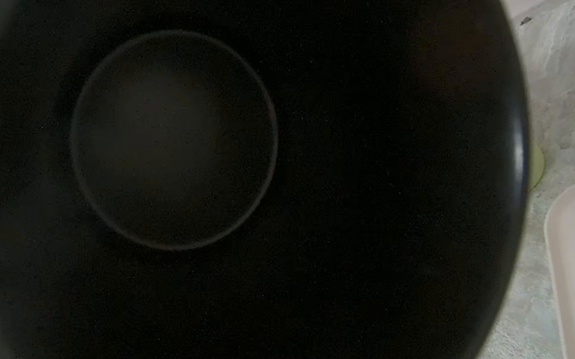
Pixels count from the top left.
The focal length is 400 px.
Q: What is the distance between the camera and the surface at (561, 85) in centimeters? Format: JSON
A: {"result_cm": 44.3}
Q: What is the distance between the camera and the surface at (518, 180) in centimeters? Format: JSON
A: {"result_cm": 7.1}
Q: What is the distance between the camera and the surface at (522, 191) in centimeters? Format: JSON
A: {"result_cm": 7.1}
